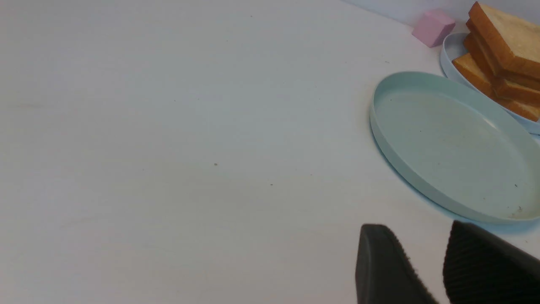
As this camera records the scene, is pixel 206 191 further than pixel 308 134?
No

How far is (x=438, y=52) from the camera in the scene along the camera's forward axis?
1.644 ft

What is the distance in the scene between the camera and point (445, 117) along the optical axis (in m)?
0.400

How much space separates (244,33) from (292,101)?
0.106 metres

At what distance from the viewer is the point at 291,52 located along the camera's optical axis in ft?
1.321

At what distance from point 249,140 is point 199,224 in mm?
87

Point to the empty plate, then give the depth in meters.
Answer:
[452,147], 0.367 meters

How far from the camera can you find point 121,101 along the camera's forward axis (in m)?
0.281

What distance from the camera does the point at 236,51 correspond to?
370 millimetres

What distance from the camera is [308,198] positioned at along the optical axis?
10.85 inches

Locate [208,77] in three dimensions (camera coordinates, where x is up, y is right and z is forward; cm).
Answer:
(6.9, -5.6, 33.1)

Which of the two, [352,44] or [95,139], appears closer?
[95,139]

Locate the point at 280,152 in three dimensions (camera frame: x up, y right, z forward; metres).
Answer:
(0.003, 0.006, 0.298)

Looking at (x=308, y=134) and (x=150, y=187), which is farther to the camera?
(x=308, y=134)

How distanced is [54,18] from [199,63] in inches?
4.82

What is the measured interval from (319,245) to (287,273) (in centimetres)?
3.3

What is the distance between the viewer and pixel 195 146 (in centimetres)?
27.4

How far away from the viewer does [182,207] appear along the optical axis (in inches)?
9.31
